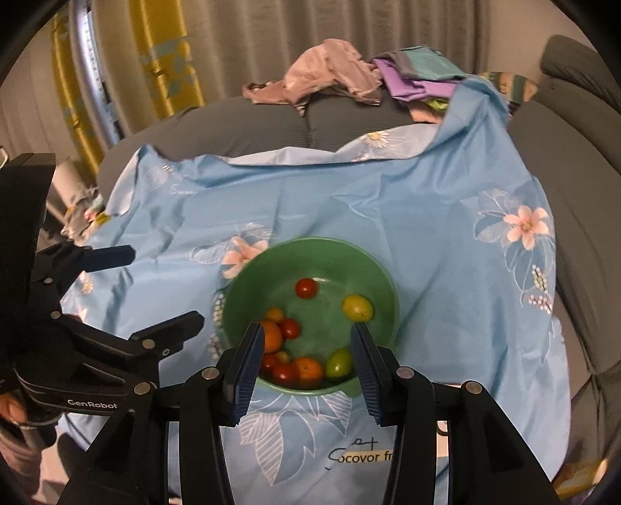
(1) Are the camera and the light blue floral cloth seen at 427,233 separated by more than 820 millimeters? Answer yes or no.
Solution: no
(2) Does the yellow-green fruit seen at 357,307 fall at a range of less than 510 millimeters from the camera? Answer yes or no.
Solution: yes
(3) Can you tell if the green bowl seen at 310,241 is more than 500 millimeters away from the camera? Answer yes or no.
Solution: no
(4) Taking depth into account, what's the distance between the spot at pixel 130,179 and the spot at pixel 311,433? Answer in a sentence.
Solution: Measured point to point, the spot at pixel 130,179 and the spot at pixel 311,433 are 795 millimeters apart.
